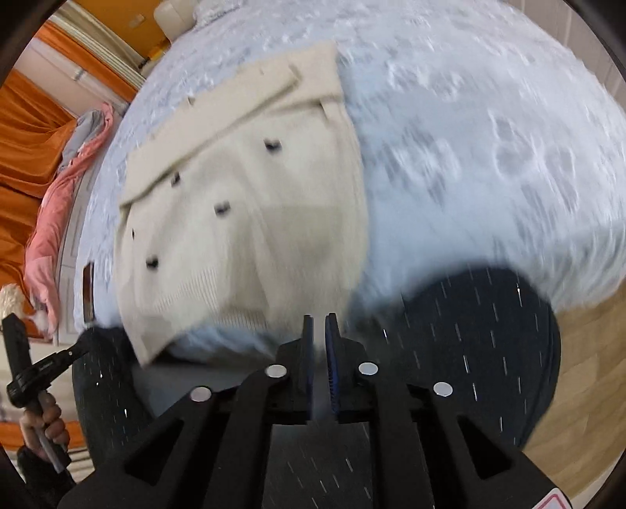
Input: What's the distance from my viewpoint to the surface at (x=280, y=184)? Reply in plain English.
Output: 26.9 centimeters from the camera.
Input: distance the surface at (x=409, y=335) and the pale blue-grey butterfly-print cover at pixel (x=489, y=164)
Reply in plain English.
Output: Estimated: 20.8 centimeters.
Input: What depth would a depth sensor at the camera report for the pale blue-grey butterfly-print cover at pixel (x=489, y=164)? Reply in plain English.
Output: It's roughly 20.2 centimeters from the lens.
